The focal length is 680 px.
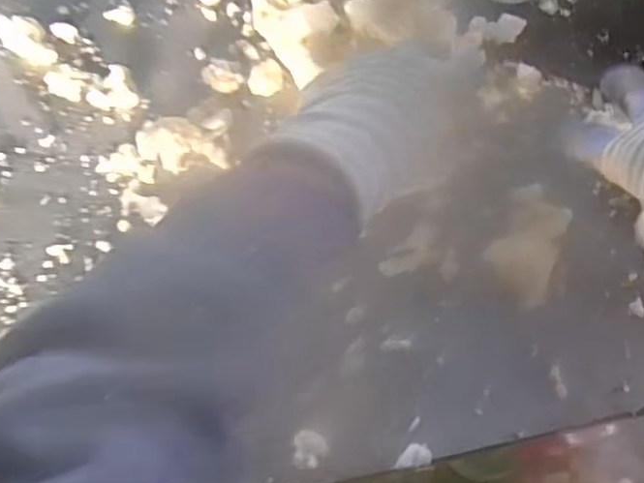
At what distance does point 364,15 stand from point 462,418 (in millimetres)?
237

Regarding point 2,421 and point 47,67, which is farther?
point 47,67

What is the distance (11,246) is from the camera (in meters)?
0.441

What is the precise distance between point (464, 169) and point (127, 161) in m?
0.207

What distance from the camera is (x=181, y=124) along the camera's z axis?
1.397ft

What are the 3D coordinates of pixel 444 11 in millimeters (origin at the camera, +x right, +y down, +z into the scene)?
(81, -150, 432)

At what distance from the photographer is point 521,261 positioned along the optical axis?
0.369 m

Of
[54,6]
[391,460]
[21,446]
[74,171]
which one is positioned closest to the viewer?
[21,446]

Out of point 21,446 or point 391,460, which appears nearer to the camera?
point 21,446

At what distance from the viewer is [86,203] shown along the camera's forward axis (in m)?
0.441

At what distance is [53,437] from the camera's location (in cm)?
19.2

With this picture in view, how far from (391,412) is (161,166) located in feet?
0.678

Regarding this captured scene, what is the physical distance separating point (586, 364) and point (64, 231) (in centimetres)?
31.3

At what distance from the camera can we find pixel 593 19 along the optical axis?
0.417 metres

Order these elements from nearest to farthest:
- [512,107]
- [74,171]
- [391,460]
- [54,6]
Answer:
1. [391,460]
2. [512,107]
3. [74,171]
4. [54,6]

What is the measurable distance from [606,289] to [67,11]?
1.338 feet

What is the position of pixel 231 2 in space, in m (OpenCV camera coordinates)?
(-0.060, -0.166, 0.482)

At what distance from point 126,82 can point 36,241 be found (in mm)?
116

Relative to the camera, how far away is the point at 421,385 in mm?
358

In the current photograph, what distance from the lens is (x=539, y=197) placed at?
1.253ft

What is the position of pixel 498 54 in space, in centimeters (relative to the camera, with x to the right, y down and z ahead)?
(11.3, -11.9, 41.7)

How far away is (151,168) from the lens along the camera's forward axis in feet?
1.441

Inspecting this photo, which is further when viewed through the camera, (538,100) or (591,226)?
(538,100)
